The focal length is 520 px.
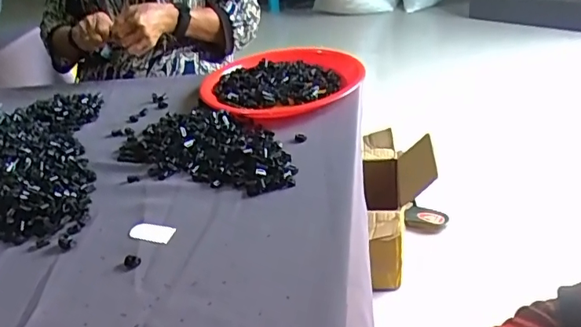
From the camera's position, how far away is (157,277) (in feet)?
1.66

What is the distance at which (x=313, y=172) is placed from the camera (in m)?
0.63

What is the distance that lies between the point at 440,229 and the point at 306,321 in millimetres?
961

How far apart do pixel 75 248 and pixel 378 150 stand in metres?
0.81

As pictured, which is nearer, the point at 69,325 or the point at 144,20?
the point at 69,325

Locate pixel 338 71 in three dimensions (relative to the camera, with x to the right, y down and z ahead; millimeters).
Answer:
(80, -153, 864)

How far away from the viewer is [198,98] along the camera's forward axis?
0.84 meters

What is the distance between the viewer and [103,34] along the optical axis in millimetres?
968

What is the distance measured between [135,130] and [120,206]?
203mm

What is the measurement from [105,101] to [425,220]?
0.84 m

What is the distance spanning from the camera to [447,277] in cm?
145.9

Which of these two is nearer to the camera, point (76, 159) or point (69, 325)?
point (69, 325)

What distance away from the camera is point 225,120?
2.434ft

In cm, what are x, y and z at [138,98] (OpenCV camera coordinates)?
(-26.2, -11.2, 89.9)

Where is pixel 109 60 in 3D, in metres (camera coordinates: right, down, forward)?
(-0.368, -0.210, 1.059)

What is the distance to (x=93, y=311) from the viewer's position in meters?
0.48

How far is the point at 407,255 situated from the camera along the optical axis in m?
1.39

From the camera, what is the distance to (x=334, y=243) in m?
0.53

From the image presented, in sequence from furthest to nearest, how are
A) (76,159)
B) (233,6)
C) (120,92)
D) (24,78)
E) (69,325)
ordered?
1. (24,78)
2. (233,6)
3. (120,92)
4. (76,159)
5. (69,325)

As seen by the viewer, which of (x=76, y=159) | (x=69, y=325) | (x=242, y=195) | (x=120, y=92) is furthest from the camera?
(x=120, y=92)

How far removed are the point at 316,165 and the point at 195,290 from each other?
0.739 ft

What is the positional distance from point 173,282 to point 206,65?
26.95 inches

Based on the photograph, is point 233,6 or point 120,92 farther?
point 233,6
